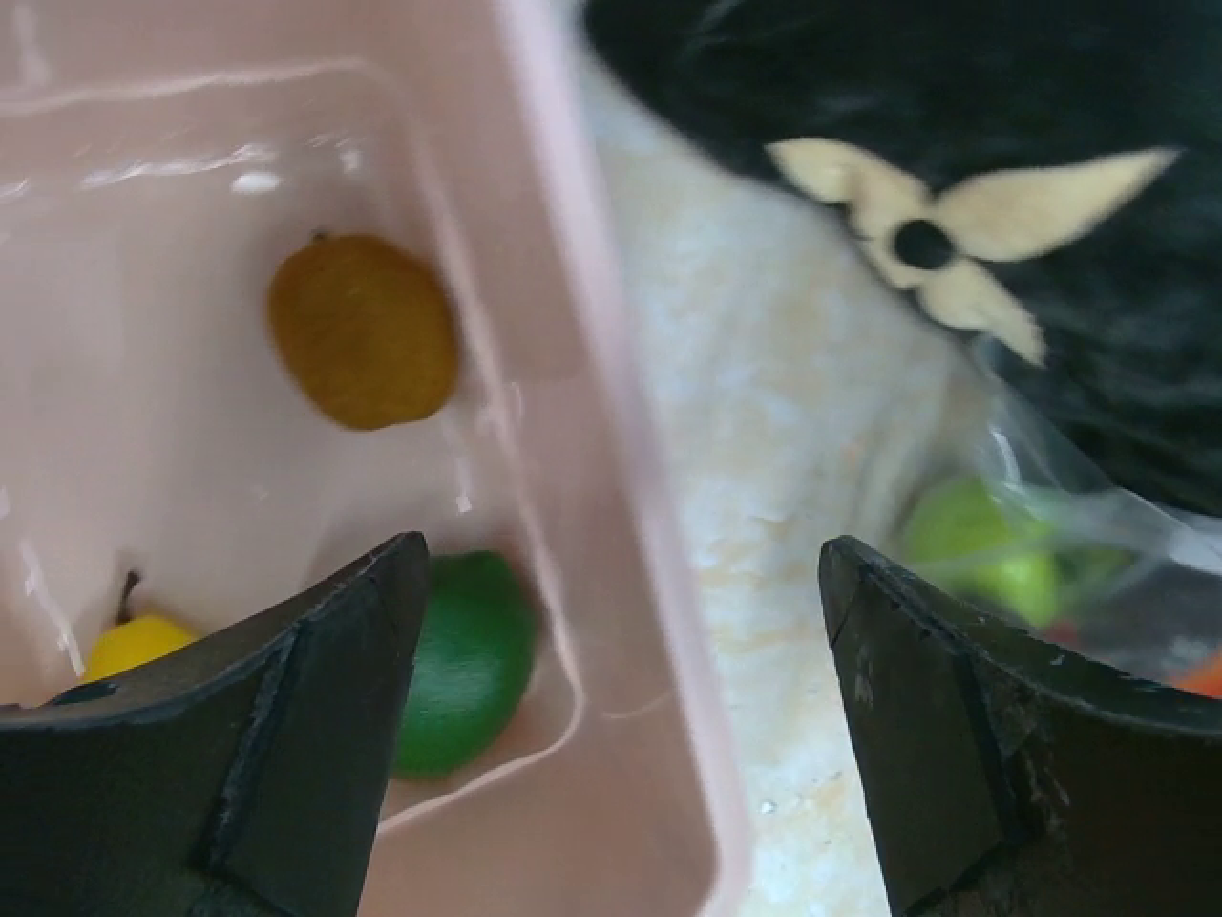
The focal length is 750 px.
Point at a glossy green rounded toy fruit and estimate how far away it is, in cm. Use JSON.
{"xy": [466, 658], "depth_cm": 25.7}
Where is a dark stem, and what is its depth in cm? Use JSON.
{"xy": [126, 593], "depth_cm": 26.6}
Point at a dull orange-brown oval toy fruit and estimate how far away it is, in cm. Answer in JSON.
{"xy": [361, 329], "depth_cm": 24.8}
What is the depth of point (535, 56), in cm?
16.0
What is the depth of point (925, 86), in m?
0.251
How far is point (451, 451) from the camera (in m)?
0.305
